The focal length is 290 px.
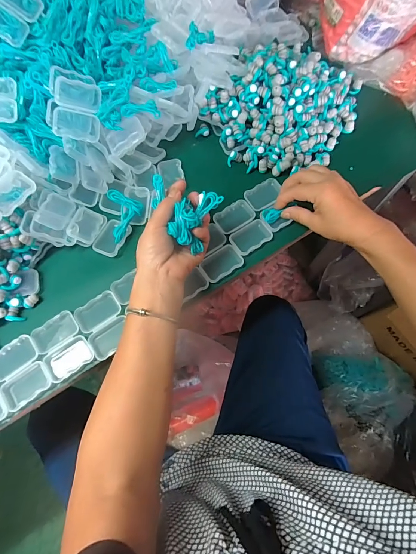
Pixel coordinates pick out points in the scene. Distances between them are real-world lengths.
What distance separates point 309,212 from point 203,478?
1.188 ft

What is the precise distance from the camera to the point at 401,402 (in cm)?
85.8

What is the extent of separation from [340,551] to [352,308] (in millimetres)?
864

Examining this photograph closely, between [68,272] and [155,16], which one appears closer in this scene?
[68,272]

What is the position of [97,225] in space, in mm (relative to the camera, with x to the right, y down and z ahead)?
(-158, -73, 420)

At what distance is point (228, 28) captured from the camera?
1.518ft

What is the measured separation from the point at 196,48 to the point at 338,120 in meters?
0.248

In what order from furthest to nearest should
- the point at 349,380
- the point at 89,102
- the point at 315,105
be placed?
the point at 349,380 → the point at 315,105 → the point at 89,102

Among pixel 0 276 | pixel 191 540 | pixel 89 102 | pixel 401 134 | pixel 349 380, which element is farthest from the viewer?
pixel 349 380

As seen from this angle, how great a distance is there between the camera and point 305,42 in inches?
21.32

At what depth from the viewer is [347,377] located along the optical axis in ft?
3.067

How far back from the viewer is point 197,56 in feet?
1.393

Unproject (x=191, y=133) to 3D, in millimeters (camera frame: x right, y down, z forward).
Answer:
(-26, -232, 476)

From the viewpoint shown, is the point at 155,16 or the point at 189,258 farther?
the point at 155,16

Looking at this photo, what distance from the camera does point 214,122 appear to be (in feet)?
1.542

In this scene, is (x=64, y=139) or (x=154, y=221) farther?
(x=64, y=139)

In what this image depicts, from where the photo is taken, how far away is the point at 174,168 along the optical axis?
46.2 centimetres

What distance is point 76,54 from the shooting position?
43.2 cm

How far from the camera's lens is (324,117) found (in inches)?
18.37

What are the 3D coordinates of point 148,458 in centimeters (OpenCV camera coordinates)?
(-5.4, 16.5, 26.7)

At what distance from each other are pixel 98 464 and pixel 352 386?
87.3 cm

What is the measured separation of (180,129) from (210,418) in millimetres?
509
